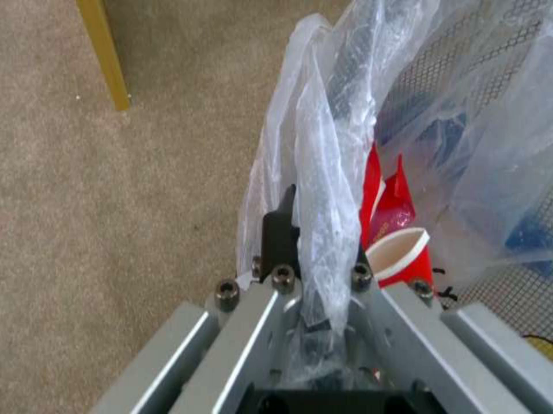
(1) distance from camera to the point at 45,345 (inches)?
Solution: 13.7
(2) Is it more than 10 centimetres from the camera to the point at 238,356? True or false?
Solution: False.
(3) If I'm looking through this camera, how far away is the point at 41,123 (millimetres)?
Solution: 447
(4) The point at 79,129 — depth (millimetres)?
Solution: 455
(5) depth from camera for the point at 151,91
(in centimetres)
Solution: 50.3
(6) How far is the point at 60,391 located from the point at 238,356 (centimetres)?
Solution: 39.4
